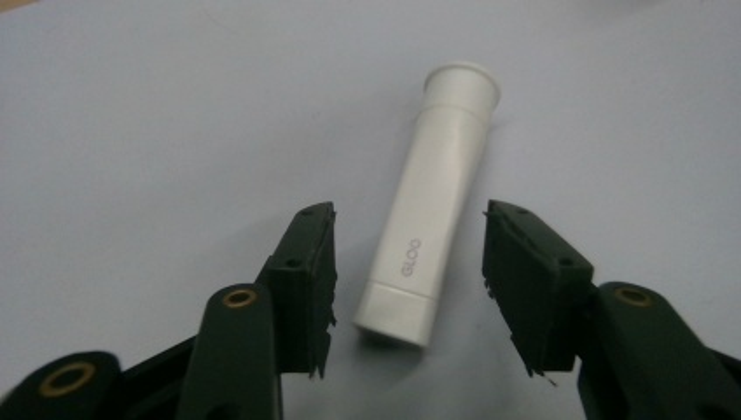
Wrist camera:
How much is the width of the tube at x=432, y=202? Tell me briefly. 19 millimetres, roughly.
